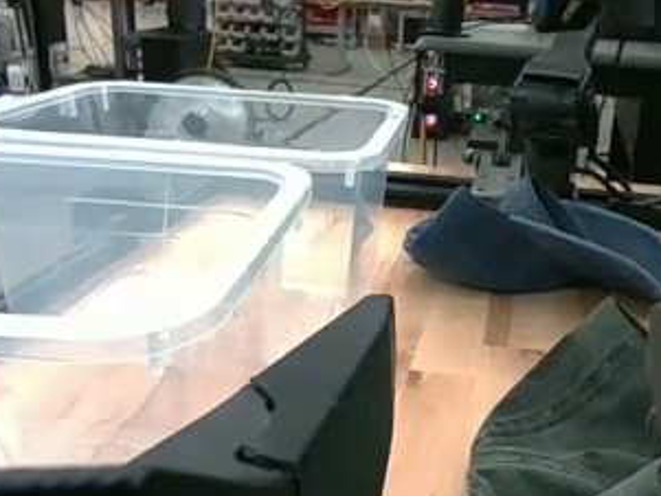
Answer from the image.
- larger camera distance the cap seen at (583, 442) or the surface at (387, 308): the cap seen at (583, 442)
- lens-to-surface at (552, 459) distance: 32.6 centimetres
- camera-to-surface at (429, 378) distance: 43.6 centimetres
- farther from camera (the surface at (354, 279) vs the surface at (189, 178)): the surface at (354, 279)
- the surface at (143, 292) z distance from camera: 45.5 centimetres
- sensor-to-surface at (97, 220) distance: 43.9 centimetres
